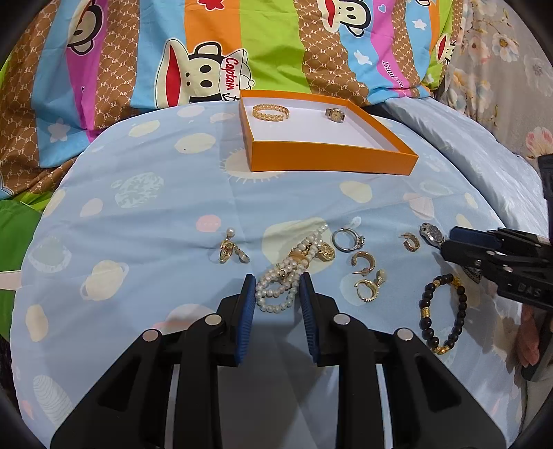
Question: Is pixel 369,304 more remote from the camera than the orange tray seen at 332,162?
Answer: no

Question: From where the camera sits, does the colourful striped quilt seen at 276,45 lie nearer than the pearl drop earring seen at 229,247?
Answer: no

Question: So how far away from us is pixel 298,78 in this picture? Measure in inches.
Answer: 16.2

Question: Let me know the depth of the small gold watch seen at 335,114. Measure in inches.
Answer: 12.3

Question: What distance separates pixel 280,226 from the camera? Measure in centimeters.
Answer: 15.6

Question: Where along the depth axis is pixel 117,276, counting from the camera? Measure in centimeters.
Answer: 11.2

